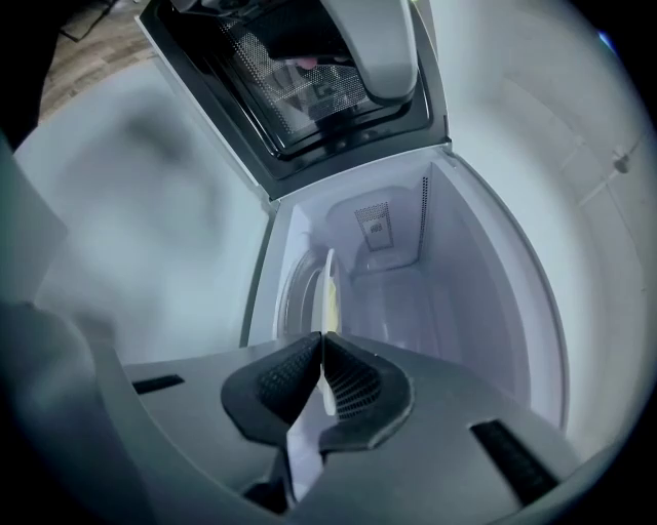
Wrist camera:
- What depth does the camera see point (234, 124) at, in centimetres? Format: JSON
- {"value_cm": 12.7}
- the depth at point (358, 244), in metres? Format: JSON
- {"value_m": 0.314}
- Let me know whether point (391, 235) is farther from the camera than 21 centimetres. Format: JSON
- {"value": true}
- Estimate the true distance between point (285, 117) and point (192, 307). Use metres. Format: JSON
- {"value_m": 0.213}
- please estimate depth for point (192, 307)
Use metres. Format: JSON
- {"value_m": 0.105}
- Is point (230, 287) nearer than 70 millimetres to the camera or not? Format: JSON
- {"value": false}
